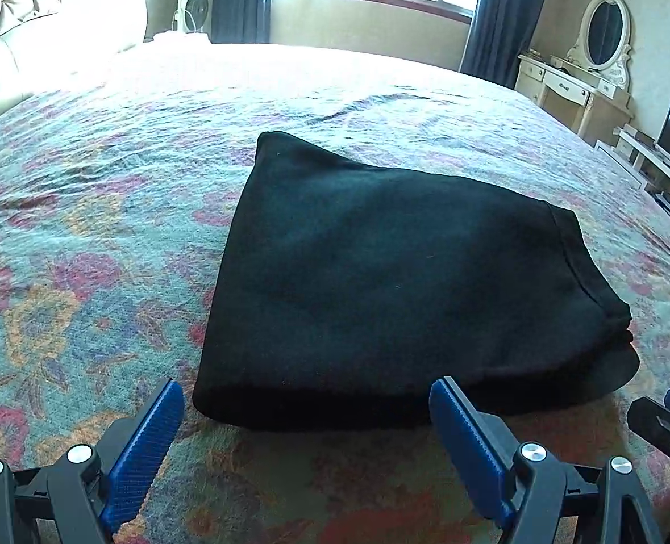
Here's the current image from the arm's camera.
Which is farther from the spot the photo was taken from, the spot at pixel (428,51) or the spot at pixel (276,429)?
spot at pixel (428,51)
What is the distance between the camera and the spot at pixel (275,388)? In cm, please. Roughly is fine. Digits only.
15
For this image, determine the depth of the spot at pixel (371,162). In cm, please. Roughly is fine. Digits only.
43
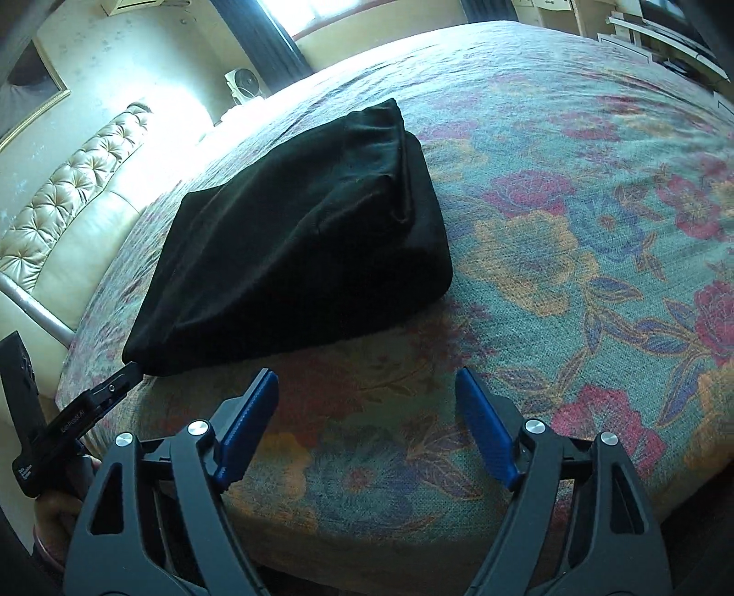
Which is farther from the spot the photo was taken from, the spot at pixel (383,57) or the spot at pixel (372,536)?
spot at pixel (383,57)
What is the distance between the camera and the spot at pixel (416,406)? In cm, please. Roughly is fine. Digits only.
13
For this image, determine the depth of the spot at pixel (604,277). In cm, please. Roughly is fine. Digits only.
11
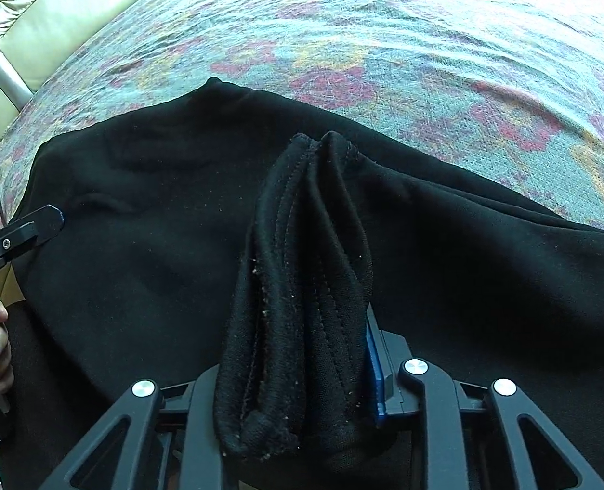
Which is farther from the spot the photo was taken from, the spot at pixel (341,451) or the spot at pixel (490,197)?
spot at pixel (490,197)
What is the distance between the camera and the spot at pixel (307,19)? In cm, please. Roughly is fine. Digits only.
28
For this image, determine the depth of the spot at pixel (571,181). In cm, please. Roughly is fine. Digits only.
14
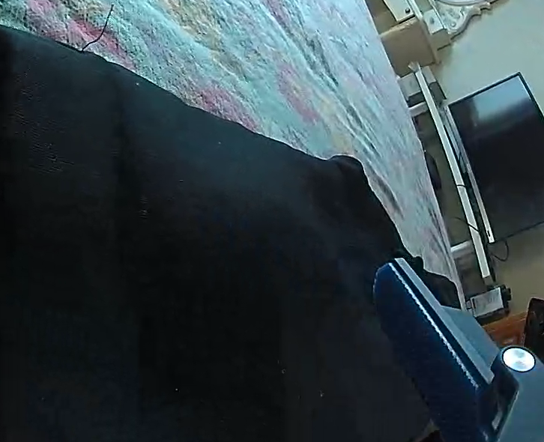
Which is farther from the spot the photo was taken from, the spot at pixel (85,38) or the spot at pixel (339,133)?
spot at pixel (339,133)
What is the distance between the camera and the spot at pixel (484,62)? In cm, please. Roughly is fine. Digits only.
259
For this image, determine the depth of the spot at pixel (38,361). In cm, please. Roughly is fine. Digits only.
10
